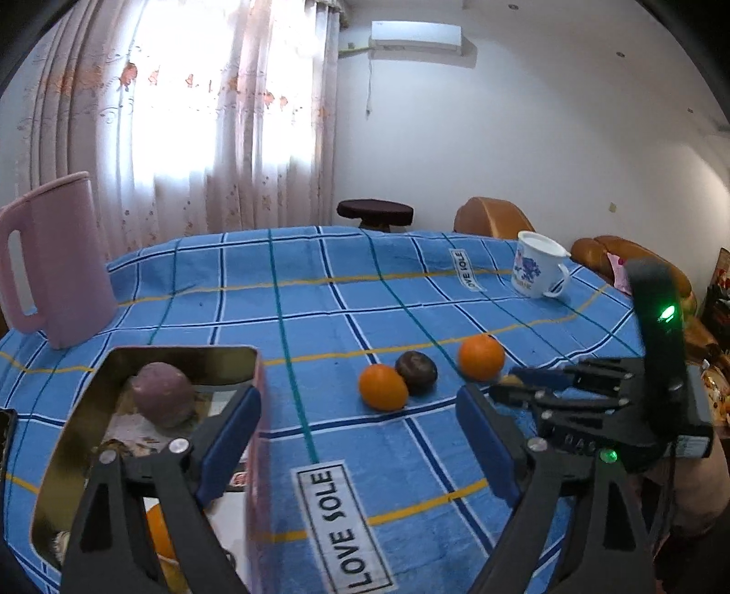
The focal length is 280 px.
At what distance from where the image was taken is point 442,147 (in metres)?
2.061

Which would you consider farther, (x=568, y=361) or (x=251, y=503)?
(x=568, y=361)

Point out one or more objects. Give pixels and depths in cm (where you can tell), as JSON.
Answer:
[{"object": "blue checked cloth", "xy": [319, 293], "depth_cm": 37.1}, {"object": "large orange", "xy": [481, 357], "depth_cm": 23.5}, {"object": "purple fruit", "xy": [163, 394], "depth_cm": 15.3}, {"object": "box", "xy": [68, 439]}, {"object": "pink pitcher", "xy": [59, 261]}, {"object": "white mug", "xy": [538, 271], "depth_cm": 39.4}]

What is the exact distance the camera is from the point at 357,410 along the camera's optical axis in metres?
0.211

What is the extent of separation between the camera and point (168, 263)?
35.2cm

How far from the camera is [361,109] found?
6.724 feet

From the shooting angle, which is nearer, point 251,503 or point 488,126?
point 251,503

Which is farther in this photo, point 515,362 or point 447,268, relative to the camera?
point 447,268

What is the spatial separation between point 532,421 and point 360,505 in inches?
6.45

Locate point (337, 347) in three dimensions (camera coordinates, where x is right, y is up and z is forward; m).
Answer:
(-0.019, -0.035, 0.277)

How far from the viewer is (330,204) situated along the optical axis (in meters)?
2.398

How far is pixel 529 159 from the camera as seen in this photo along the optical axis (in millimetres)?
1871

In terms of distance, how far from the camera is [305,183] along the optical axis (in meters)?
1.966

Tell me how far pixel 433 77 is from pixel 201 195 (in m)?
2.173

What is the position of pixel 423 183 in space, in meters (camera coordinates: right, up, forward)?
(0.594, 1.156, 2.262)

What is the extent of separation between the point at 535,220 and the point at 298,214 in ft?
6.949

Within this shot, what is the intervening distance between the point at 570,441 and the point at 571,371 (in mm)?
93

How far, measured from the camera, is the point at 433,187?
7.389 ft
